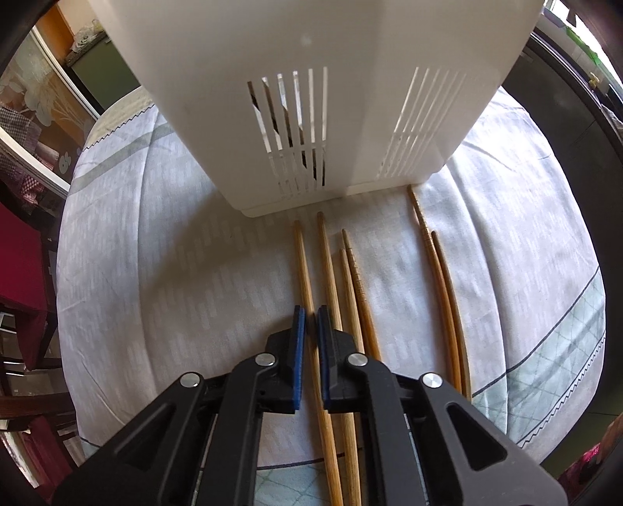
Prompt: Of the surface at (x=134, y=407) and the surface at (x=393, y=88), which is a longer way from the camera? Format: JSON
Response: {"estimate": "surface at (x=134, y=407)"}

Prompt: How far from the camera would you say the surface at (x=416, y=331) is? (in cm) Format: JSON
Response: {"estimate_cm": 12.4}

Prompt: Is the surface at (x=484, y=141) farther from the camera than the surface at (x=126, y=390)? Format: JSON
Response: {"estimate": true}

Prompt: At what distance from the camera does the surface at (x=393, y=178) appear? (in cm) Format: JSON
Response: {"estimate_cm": 13.3}

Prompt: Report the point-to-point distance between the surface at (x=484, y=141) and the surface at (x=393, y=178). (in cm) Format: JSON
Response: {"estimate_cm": 12.8}

